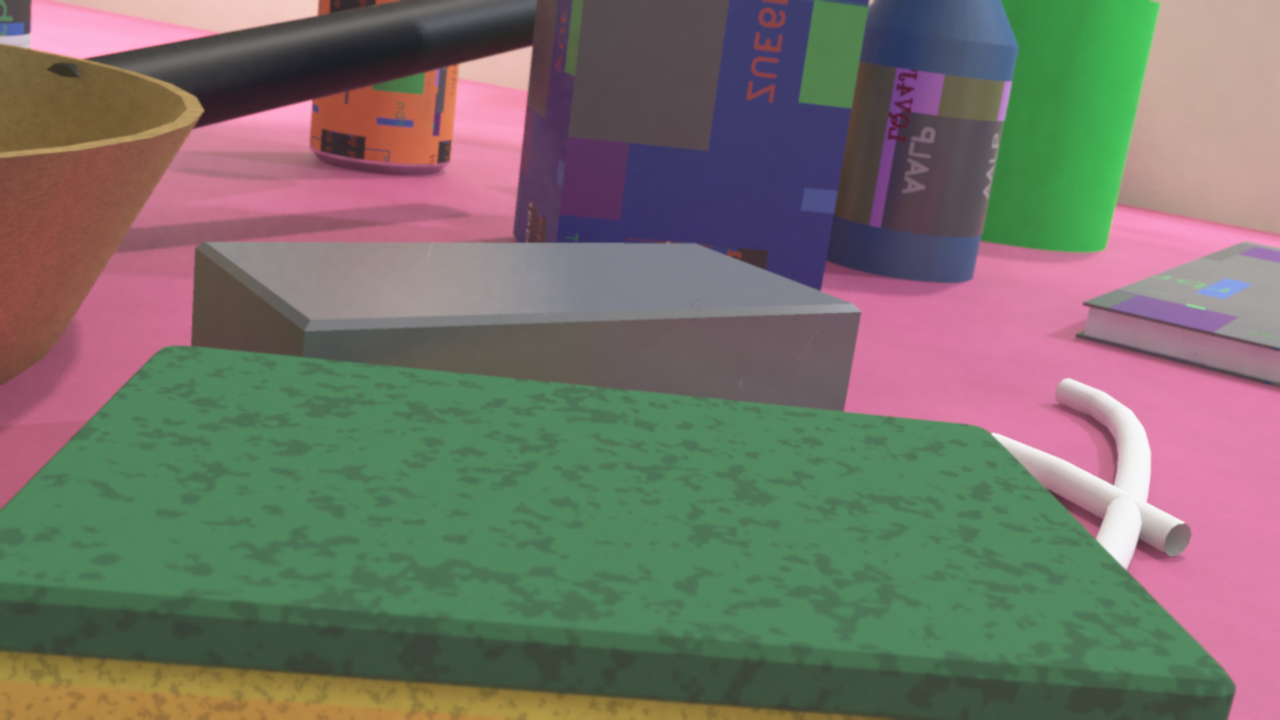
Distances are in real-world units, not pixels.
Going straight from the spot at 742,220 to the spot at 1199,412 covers 120 mm.
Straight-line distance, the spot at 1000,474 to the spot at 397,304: 85 mm.
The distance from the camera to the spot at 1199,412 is 315 mm.
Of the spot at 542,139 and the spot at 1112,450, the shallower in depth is the spot at 1112,450.
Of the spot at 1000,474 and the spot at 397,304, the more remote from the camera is the spot at 397,304.
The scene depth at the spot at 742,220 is 353 mm.
